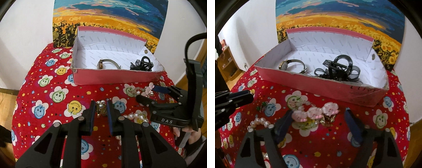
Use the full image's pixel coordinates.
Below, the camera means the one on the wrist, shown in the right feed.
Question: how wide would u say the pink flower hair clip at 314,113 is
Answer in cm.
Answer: 2.2 cm.

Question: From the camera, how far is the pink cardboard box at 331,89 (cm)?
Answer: 11.1 cm.

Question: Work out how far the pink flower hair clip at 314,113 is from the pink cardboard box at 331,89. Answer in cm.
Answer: 4.1 cm.

